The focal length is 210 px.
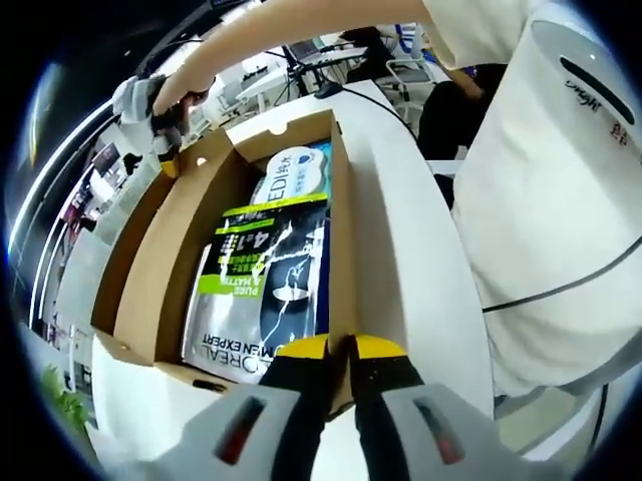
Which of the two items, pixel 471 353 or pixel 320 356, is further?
pixel 471 353

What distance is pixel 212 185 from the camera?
22.4 cm

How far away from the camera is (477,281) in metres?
0.17

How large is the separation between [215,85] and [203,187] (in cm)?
520.1

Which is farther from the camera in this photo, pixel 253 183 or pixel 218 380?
pixel 253 183

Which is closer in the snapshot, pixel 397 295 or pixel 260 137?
pixel 397 295

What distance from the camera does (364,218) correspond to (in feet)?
0.80

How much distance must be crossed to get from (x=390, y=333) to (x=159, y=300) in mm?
212

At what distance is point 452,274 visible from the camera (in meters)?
0.18

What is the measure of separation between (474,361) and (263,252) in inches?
8.00

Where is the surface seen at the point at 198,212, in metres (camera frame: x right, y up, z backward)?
(-0.153, 0.035, -0.200)

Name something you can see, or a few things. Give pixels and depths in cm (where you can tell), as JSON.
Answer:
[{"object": "shoe box", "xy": [342, 241]}, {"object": "glossy packet", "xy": [266, 286], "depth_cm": 15.0}]

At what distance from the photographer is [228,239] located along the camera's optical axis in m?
0.19

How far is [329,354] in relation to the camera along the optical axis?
0.09 metres

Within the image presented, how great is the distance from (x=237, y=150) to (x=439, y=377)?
368 mm

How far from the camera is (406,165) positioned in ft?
0.90

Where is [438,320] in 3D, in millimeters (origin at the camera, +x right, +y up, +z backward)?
(90, -66, -160)

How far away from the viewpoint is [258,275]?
157 mm
